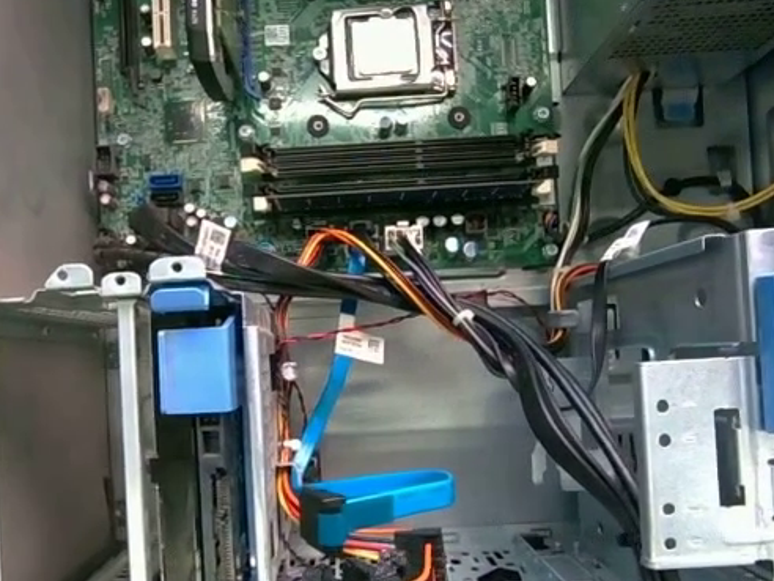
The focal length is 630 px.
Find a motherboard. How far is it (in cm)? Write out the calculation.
Position in the image: (280, 101)
Edge pixels: (98, 118), (556, 118)
Size in pixels = 556 - 98 = 458 px
Physical size ≈ 24.4 cm
Distance from the camera = focal length × physical size / size in pixels = 630 × 24.4 / 458 = 33.6 cm
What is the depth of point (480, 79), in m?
0.328
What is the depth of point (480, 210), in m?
0.325
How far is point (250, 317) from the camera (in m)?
0.214
